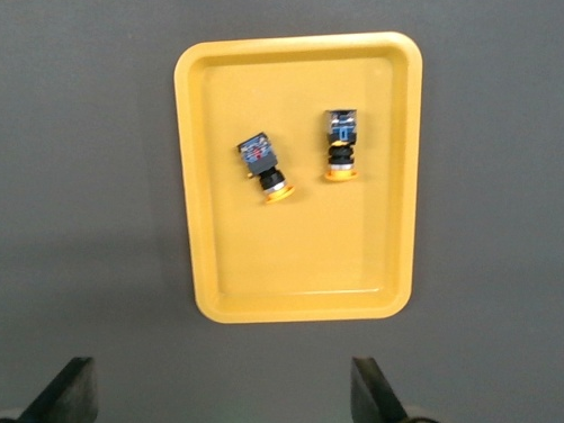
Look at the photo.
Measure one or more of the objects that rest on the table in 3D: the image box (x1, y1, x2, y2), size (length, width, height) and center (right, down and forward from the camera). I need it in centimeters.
- yellow plastic tray: [174, 33, 422, 323], [33.0, 26.4, 3.0], [2.1, -2.6, 51.7] cm

